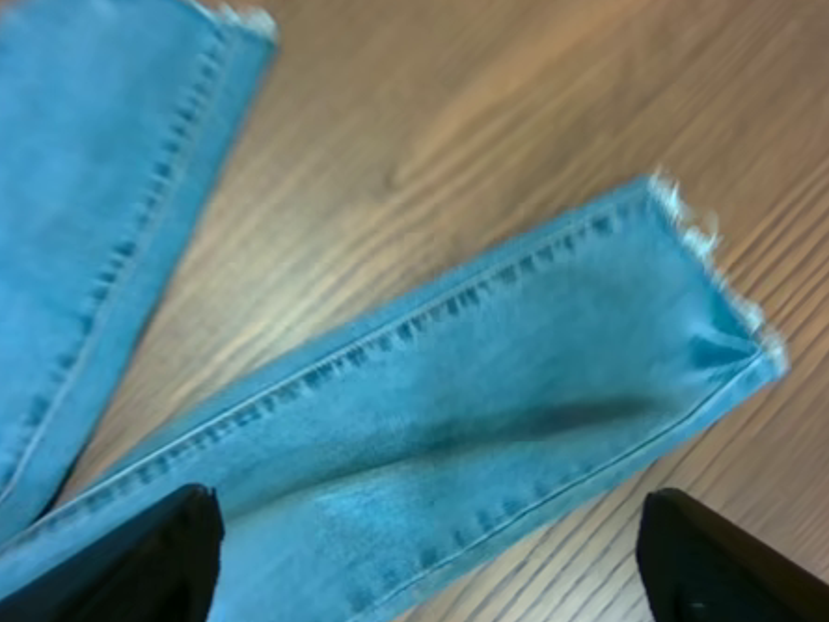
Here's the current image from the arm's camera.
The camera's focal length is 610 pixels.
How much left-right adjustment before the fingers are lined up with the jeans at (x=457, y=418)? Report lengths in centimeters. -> 1.4 centimetres right
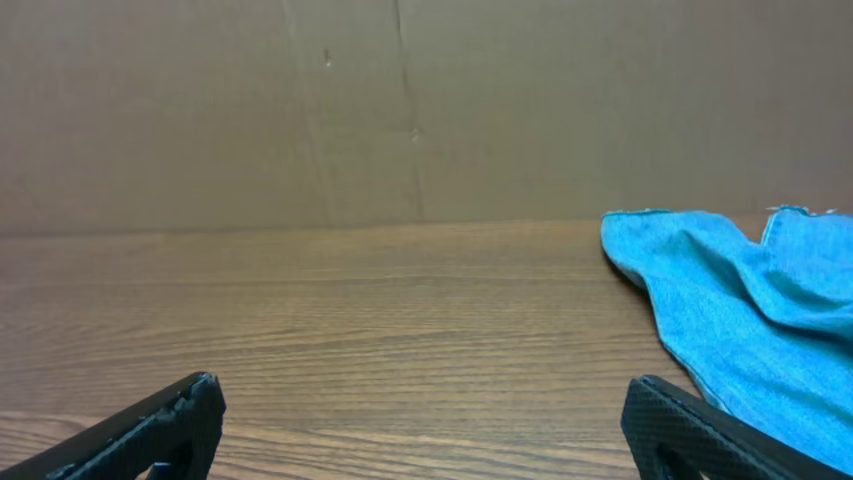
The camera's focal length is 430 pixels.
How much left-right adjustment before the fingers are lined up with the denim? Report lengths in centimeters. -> 27.6 centimetres right
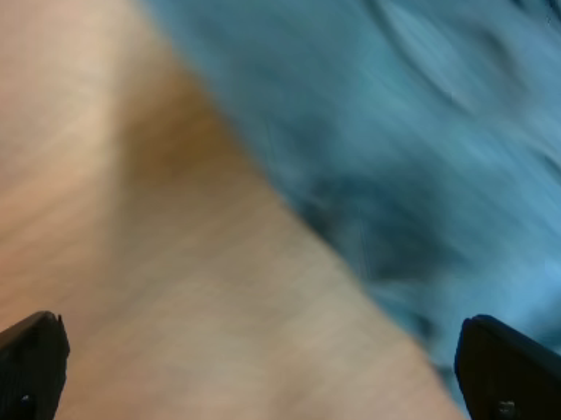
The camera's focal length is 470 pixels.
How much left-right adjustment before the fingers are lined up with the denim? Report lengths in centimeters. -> 9.1 centimetres right
